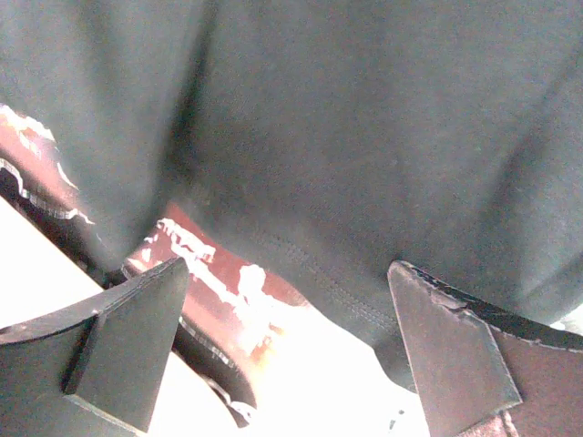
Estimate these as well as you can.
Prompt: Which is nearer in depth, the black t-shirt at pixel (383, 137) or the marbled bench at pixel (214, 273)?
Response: The black t-shirt.

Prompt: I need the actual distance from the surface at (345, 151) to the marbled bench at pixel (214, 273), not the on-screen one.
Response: 4.4 inches.

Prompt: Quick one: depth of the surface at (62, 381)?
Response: 2.7 inches.

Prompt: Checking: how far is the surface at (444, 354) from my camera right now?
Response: 3.8 inches.

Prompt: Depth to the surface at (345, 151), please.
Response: 5.3 inches.

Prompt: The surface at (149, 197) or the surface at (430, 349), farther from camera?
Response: The surface at (149, 197).

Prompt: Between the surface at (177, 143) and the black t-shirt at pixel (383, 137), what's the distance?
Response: 3.8 inches.

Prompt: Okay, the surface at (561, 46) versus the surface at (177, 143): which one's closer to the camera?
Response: The surface at (561, 46).

